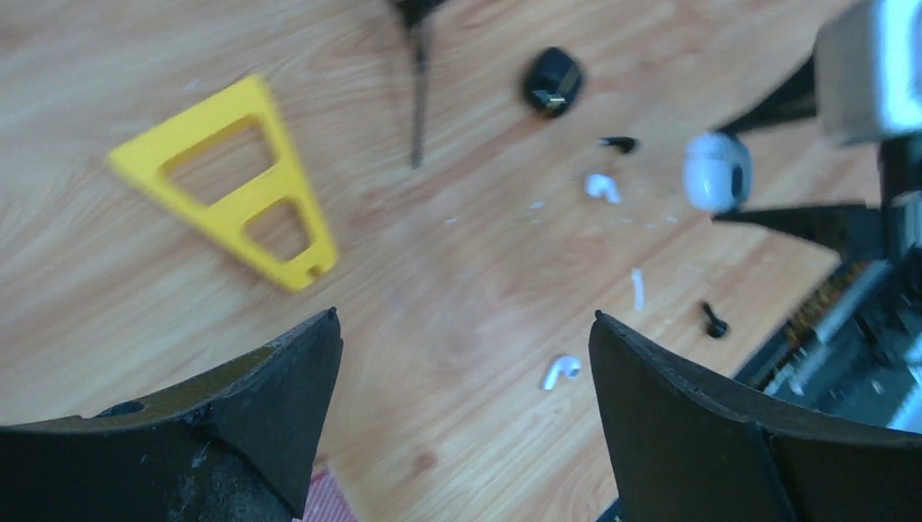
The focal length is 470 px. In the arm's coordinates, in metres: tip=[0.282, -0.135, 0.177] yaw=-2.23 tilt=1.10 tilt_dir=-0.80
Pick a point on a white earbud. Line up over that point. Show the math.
White earbud: at (561, 371)
Going straight down, the gripper lands at: (393, 336)
Error right in the image ≈ 0.122 m
Error up in the image ≈ -0.022 m
Image right, in the arm's axes = (cos(yaw), sin(yaw)) = (cos(-2.23), sin(-2.23)) = (-0.612, -0.790)
Image up, in the arm's axes = (-sin(yaw), cos(yaw)) = (0.790, -0.612)
Move = error right * image right + error up * image up = 0.122 * (-0.612, -0.790) + (-0.022) * (0.790, -0.612) = (-0.092, -0.083) m
New position = tip + move = (0.282, -0.135) + (-0.092, -0.083) = (0.190, -0.218) m
Distance to move = sqrt((-0.092)^2 + (-0.083)^2) = 0.124 m
Lined up before moving (within 0.02 m)? 0.124 >= 0.02, so no
